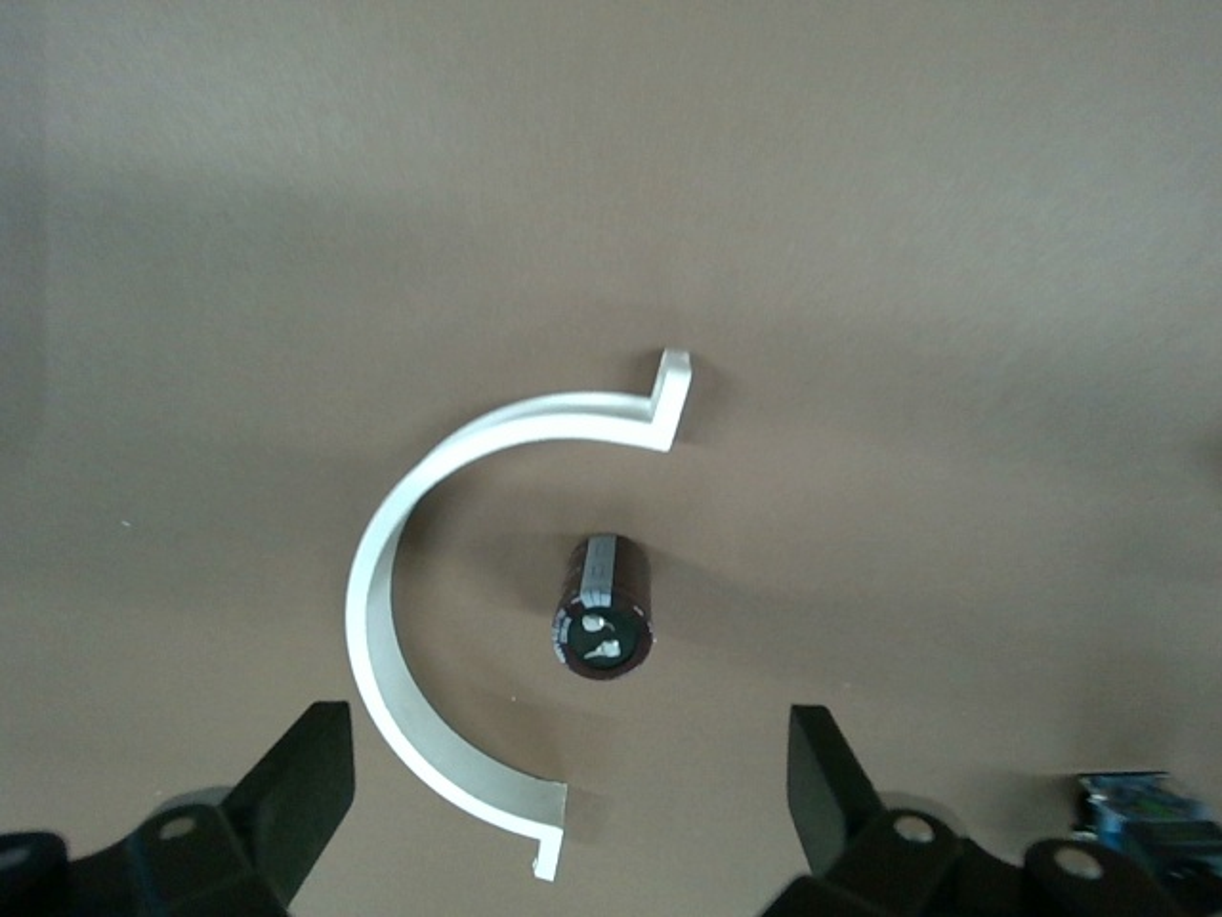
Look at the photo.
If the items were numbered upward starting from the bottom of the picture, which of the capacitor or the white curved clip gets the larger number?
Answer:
the capacitor
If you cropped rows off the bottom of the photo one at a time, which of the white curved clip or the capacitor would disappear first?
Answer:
the white curved clip
